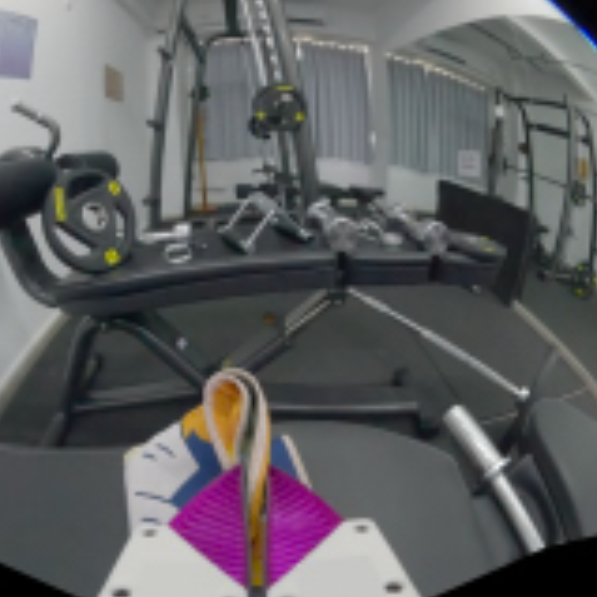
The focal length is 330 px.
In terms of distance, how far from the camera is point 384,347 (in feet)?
4.916

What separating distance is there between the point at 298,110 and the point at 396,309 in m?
1.305

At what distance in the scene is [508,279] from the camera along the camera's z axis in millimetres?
2024

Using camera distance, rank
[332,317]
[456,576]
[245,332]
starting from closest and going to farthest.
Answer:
[456,576] → [245,332] → [332,317]

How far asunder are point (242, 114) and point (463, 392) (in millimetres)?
4044

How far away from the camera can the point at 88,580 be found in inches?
6.25

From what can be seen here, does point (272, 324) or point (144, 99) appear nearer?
point (272, 324)

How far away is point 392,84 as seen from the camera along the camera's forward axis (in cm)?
389.7

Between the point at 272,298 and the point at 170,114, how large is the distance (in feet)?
9.948

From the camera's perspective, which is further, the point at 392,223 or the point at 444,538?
the point at 392,223

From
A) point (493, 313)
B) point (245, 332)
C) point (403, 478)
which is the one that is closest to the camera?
point (403, 478)

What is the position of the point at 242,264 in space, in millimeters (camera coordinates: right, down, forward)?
(-113, -70, 662)

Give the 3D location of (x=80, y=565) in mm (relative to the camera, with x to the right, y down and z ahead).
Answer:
(-194, 240, 171)

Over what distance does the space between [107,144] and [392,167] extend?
382.4cm

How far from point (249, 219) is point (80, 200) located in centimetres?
42.1

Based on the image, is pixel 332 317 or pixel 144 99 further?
pixel 144 99

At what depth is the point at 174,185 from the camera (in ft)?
12.295

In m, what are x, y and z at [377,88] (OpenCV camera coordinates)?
(1.219, -3.041, 3.872)

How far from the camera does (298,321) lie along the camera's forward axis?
0.874 m

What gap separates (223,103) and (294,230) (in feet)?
12.717

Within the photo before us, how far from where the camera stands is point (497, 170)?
371.7 cm

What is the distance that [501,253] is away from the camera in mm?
749

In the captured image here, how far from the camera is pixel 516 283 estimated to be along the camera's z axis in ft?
6.393
